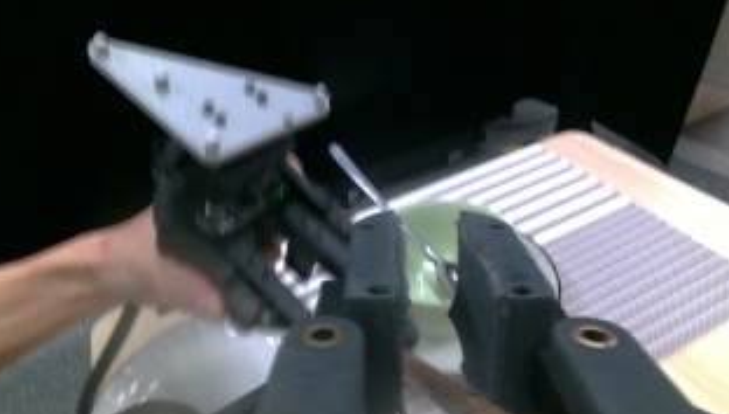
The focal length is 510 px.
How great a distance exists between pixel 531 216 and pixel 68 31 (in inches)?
39.45

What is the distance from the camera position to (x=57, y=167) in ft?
3.835

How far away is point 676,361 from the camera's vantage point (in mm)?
360

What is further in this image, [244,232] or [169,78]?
[244,232]

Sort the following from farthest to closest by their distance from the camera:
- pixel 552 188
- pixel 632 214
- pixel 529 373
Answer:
1. pixel 552 188
2. pixel 632 214
3. pixel 529 373

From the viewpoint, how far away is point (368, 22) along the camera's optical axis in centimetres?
137.0

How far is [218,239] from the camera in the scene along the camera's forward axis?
0.753 ft

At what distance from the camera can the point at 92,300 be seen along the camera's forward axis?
12.19 inches

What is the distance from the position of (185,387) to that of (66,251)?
0.482 feet

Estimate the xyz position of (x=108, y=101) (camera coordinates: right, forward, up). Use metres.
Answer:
(-0.567, 1.152, 0.233)

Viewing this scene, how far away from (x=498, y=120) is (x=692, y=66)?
26.26 inches

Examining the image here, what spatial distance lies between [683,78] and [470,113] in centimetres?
64.0

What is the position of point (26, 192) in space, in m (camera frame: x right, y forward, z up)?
(-0.759, 1.165, 0.031)

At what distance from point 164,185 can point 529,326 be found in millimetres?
200

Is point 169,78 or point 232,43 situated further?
point 232,43

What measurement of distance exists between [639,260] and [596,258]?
3.6 centimetres

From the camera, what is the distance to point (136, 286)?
279 millimetres

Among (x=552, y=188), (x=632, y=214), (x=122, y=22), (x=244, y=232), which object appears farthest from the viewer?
(x=122, y=22)

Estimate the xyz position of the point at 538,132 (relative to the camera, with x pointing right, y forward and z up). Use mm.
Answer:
(610, 1762, 261)

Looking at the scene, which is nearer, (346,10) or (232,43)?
(232,43)

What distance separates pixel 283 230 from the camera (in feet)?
0.834

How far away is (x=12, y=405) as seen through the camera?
124.8cm

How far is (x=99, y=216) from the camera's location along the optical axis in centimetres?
127.3
